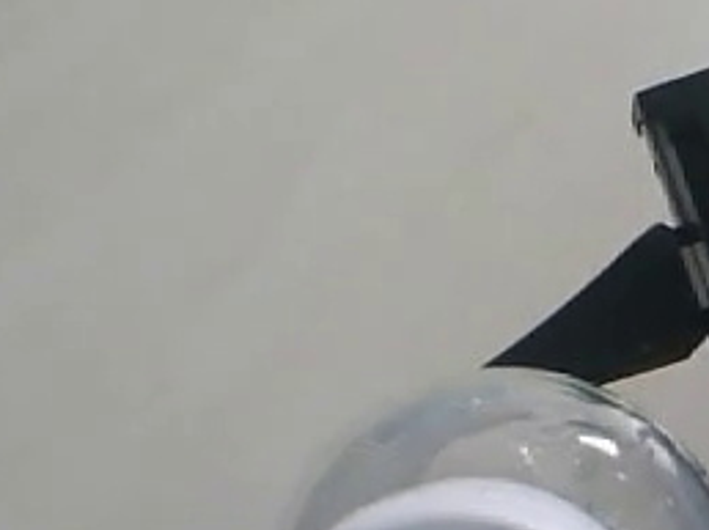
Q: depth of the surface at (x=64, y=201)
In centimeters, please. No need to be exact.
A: That's 36 centimeters.
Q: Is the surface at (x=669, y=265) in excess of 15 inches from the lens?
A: no
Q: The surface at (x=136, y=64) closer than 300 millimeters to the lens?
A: no
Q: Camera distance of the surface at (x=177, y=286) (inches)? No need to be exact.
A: 14 inches, roughly.
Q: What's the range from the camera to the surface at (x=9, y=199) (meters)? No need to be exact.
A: 0.36 meters, roughly.
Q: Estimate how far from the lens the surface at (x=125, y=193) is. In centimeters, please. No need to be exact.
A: Roughly 36 centimeters from the viewpoint.
